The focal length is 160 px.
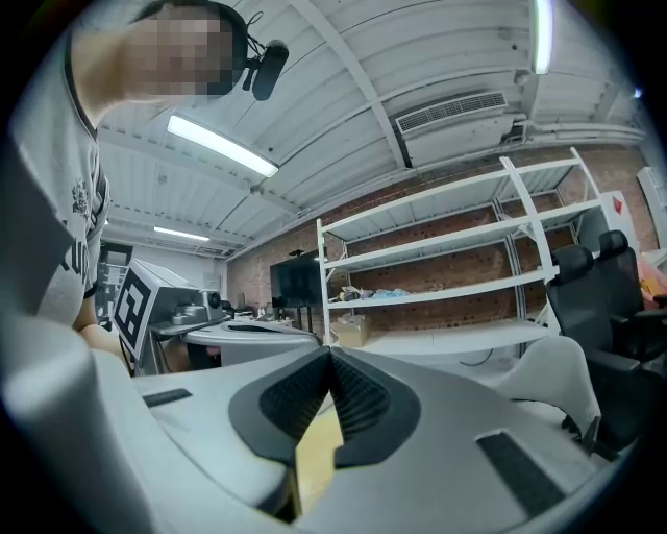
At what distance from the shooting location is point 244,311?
297.6 centimetres

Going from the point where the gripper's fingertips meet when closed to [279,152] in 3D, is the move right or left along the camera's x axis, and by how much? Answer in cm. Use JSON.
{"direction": "left", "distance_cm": 59.9}

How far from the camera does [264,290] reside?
9.868ft

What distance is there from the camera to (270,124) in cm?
114.2

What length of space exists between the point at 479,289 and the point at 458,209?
94.3cm

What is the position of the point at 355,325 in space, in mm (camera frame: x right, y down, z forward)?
(180, 486, 1226)

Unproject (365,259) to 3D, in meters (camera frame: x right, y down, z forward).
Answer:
(0.266, -0.060, 1.308)

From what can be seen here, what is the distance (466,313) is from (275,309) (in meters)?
2.506

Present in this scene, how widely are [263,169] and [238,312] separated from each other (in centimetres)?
274.8

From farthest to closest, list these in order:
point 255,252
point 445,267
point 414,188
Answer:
point 255,252 > point 414,188 > point 445,267

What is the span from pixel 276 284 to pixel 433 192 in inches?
84.28

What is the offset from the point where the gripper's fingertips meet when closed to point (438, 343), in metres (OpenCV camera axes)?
(0.792, 0.529, 0.877)

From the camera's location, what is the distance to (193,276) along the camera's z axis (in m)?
3.507

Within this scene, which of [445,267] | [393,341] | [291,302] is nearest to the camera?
[393,341]

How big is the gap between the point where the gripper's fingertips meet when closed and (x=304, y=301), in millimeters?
1843

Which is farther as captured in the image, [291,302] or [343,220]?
[291,302]

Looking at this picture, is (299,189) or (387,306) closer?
(387,306)

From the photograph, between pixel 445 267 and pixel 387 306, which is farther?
pixel 387 306

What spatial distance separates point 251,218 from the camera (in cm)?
276.1

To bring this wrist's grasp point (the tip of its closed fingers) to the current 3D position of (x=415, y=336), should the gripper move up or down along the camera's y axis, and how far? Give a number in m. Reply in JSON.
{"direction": "down", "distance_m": 0.578}

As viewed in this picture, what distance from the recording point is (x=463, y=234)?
2.963 ft

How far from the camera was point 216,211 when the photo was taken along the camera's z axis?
230.3 cm

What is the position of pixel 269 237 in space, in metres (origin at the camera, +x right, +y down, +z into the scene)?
(-1.286, -0.580, 2.981)

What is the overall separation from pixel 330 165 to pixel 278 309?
2.264 m

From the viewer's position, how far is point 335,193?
7.808ft

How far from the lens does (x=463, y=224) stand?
1337mm

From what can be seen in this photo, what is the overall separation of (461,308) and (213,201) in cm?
356.8
